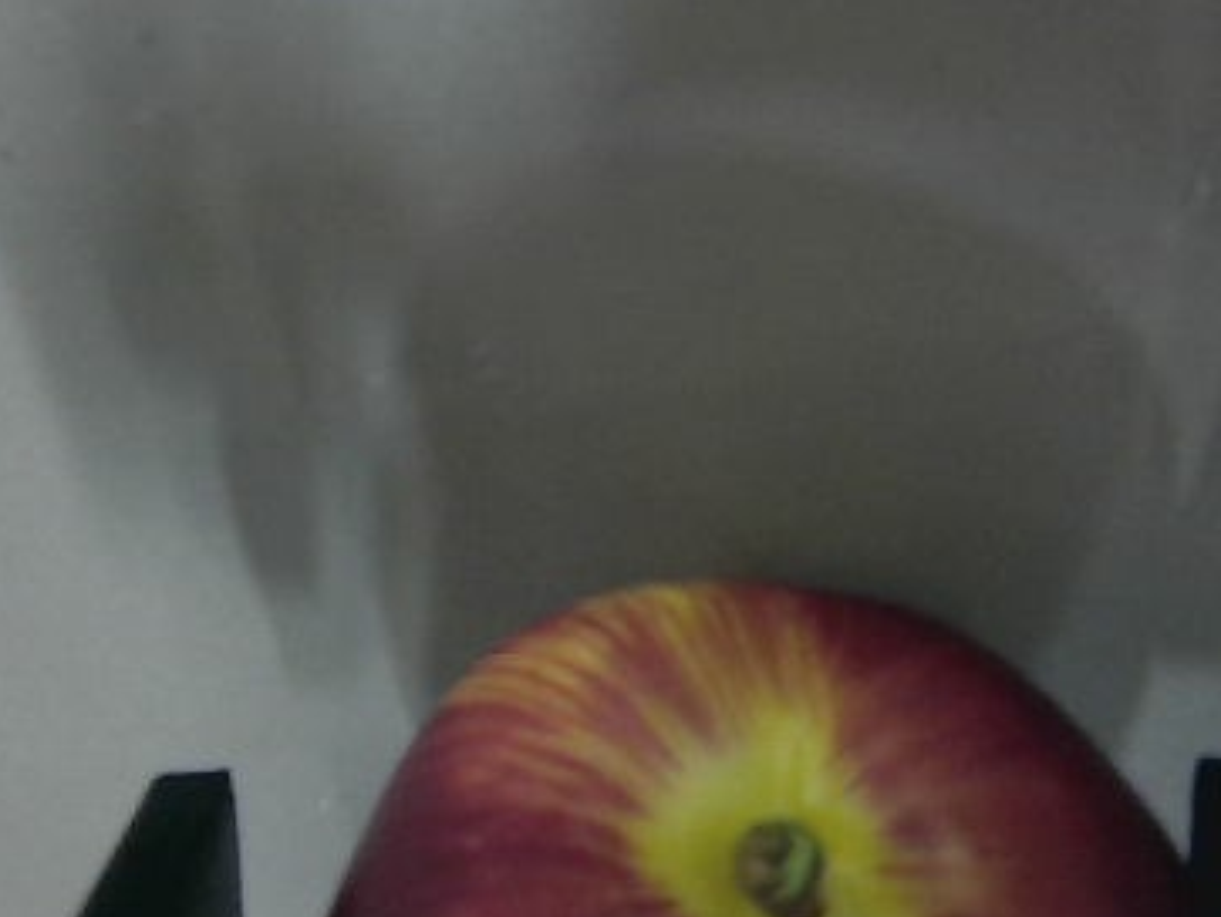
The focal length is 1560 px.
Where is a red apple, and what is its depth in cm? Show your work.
Location: (713, 807)
Opposite edges: (376, 812), (1148, 812)
Size in pixels = 1148 − 376 = 772 px
Real size ≈ 6.6 cm
Distance from the camera = focal length × real size / size in pixels = 1560 × 6.6 / 772 = 13.3 cm
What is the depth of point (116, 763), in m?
0.170
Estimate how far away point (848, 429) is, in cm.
14.0
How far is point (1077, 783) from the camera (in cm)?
13.3
